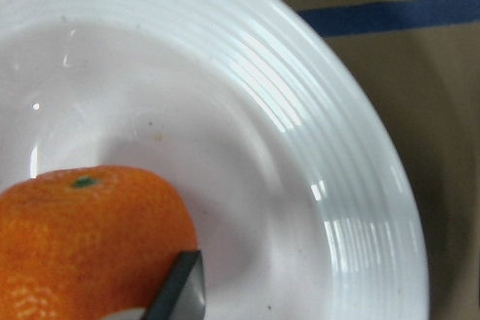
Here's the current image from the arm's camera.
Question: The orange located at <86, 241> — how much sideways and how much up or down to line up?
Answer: left: 0.071 m; up: 0.022 m

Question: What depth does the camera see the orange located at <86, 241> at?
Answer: 0.123 m

